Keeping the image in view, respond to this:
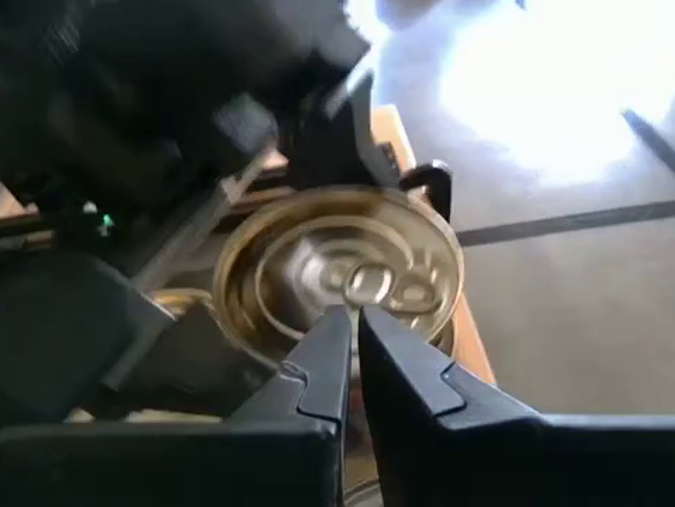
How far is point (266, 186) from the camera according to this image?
546 millimetres

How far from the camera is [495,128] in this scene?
1.955 metres

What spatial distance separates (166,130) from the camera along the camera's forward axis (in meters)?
0.129

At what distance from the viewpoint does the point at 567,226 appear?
1541 mm

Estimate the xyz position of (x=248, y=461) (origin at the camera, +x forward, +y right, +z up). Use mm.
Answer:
(34, -7, -15)

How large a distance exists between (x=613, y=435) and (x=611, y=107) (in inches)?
90.96

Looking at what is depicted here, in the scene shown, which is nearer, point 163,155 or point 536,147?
point 163,155

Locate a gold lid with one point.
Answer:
(342, 275)

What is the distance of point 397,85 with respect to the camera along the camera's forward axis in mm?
2306

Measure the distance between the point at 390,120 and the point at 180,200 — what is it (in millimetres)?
521

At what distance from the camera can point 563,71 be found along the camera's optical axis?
218.8 centimetres

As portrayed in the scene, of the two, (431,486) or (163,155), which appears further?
(163,155)

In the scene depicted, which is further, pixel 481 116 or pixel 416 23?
pixel 416 23

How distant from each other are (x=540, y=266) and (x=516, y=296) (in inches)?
5.67

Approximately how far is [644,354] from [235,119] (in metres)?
1.388

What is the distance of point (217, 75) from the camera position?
4.78 inches

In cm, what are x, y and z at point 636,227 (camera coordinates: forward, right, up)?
(150.4, 96.4, 8.4)

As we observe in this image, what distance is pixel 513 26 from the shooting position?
2.561 metres
